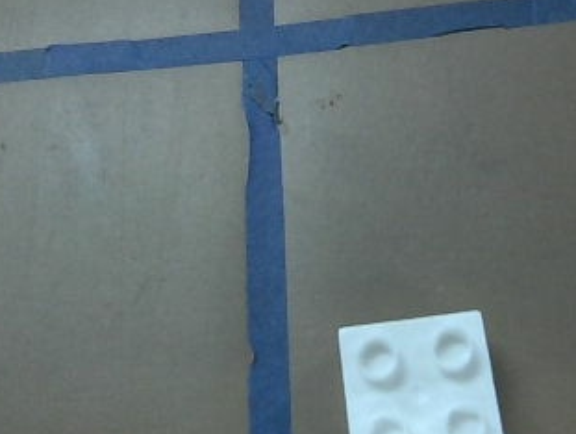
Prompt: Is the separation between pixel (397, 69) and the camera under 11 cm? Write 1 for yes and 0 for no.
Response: 0

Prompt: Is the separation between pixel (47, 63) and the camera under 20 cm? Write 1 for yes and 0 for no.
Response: 0

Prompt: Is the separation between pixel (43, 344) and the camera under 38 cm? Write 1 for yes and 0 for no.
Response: 1

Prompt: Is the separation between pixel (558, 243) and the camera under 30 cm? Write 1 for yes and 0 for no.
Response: 1

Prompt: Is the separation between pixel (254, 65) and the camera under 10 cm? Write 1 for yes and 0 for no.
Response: 0

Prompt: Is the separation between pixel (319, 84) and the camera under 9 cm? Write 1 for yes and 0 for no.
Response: 0

